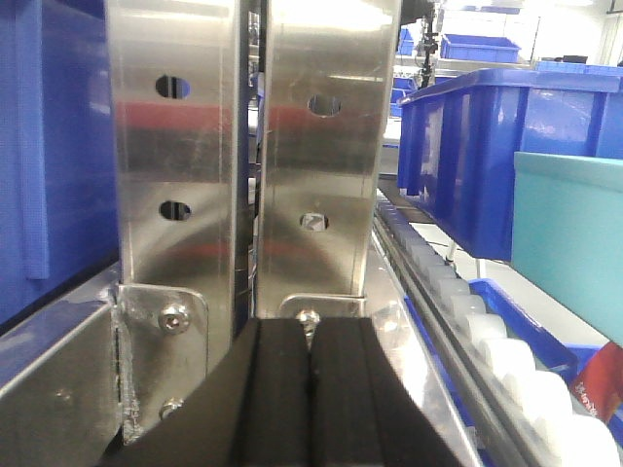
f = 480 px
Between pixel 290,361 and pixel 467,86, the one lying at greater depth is pixel 467,86.
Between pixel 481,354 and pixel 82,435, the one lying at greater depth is pixel 481,354.
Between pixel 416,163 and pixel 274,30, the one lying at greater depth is pixel 416,163.
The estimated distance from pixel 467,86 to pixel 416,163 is 0.280 m.
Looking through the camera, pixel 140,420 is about 0.235 m away.
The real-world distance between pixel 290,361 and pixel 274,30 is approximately 0.132 m.
